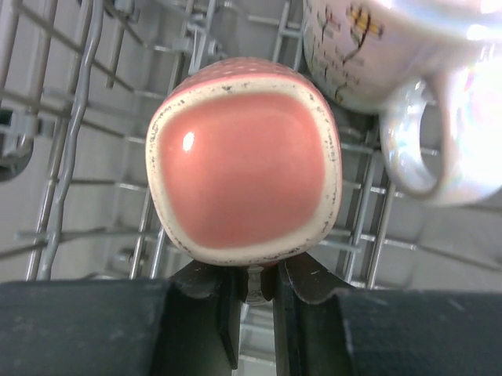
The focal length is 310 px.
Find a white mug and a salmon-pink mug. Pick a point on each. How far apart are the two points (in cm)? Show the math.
White mug: pixel (387, 58), depth ≈ 9.2 cm
Salmon-pink mug: pixel (245, 164), depth ≈ 7.6 cm
Gap across the image ≈ 5.4 cm
Depth gap = 9.2 - 7.6 = 1.6 cm
Total distance = √(gap across the image² + depth gap²) = √(5.4² + 1.6²) = 5.6 cm
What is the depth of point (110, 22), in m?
0.190
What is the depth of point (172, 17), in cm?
18.7
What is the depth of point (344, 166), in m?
0.183
